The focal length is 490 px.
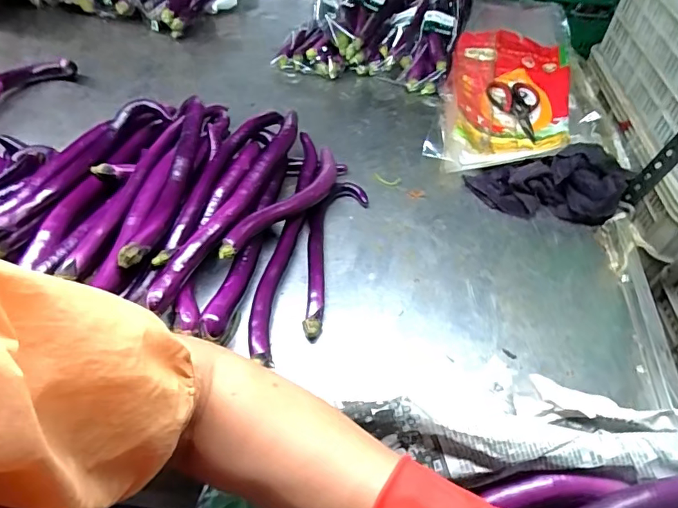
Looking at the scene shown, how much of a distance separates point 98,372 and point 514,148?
2.322 ft

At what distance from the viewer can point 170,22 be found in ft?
3.242

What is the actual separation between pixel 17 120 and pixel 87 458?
0.797 meters

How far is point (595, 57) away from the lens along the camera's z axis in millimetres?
1119

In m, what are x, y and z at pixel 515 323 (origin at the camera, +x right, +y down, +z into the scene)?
(0.220, 0.086, 0.599)

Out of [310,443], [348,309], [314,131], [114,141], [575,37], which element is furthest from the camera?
[575,37]

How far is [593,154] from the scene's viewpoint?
690 mm

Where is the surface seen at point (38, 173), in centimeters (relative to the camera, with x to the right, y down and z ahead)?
(-39.9, -10.7, 66.8)

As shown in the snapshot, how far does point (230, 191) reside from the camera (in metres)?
0.649

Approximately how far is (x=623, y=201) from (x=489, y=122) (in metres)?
0.264

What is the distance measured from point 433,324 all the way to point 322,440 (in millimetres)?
324

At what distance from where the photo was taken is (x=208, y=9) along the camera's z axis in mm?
1096

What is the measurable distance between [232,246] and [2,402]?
1.380 ft

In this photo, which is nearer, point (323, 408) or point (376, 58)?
point (323, 408)

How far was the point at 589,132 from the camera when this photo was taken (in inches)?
32.07

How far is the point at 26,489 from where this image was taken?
7.80 inches

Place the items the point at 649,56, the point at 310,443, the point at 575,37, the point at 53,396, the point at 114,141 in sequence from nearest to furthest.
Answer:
the point at 53,396
the point at 310,443
the point at 114,141
the point at 649,56
the point at 575,37

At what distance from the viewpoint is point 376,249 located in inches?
26.44

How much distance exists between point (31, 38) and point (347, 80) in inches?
24.44

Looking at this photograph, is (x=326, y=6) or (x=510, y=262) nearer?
(x=510, y=262)

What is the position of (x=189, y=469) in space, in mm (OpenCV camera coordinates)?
(-95, 138, 318)

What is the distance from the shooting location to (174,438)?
0.872 ft

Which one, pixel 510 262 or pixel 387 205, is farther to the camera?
pixel 387 205
